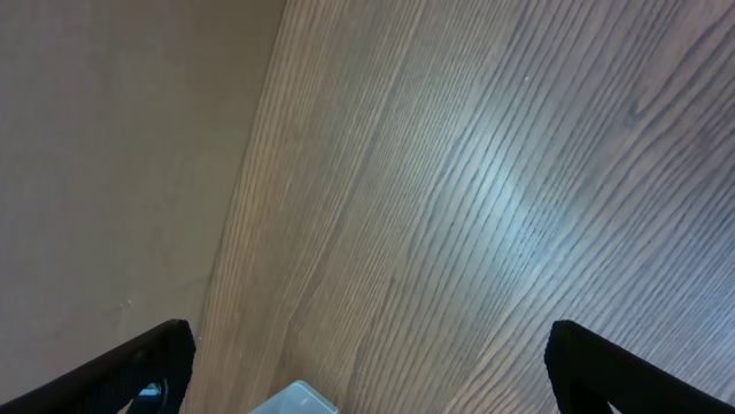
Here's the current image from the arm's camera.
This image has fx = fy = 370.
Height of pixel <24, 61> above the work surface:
241 mm
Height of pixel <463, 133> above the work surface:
0 mm
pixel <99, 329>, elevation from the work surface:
163 mm
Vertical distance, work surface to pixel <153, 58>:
148 mm
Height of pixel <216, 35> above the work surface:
84 mm
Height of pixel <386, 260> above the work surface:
0 mm
